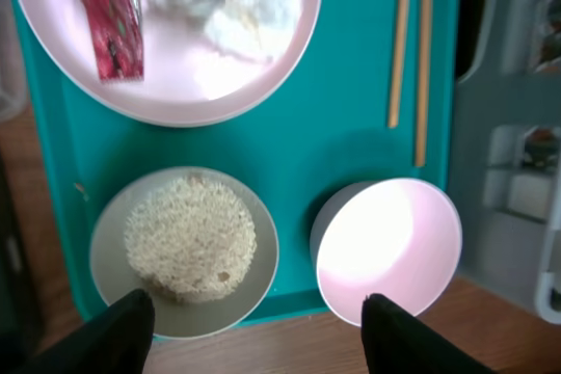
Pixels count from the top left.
jaw alignment to the red wrapper: 9 centimetres to the left and 7 centimetres up
the grey dish rack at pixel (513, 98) left/right of gripper: right
camera-to-red wrapper distance: 21 centimetres
up/down move to align with the grey dish rack (tool frame): 3 centimetres up
the grey dish rack offset from the gripper tips along pointing direction: 16 centimetres
